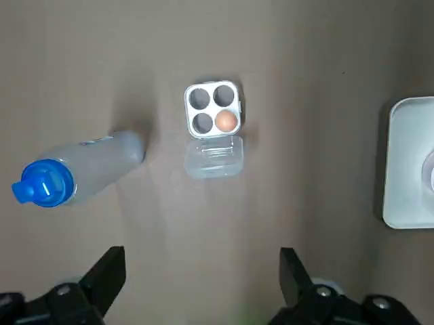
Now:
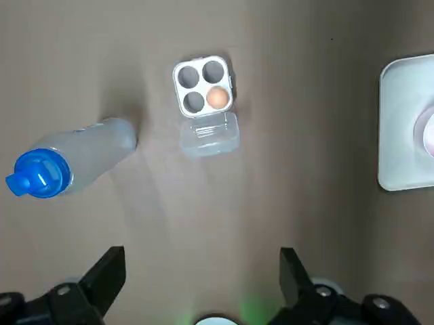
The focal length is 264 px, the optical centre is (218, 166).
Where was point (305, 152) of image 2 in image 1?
[309, 181]
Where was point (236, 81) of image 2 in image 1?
[245, 106]
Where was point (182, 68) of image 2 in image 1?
[193, 90]
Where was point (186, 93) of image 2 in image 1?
[196, 114]
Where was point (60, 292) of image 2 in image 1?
on the gripper
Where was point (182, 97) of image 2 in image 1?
[191, 118]
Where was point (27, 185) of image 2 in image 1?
[31, 193]
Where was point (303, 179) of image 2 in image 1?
[305, 208]
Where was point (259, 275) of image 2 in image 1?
[253, 301]
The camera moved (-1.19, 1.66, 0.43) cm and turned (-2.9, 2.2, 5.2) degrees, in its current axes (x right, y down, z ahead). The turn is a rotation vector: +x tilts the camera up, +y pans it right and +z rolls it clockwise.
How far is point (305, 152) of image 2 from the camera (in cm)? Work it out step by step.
Match in image 1: (309, 181)
Lens distortion: small
Without the rotation = (309, 181) rotated by (2.9, -2.2, -5.2) degrees = (298, 160)
Shift in y = 160 − 152 = 8 px, too small to triangulate
Depth ≈ 55.3 cm
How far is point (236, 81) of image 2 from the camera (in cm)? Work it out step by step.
Match in image 1: (245, 106)
Lens distortion: small
Without the rotation = (245, 106) rotated by (2.9, -2.2, -5.2) degrees = (229, 90)
Shift in y = 90 − 81 = 9 px, too small to triangulate
Depth ≈ 51.7 cm
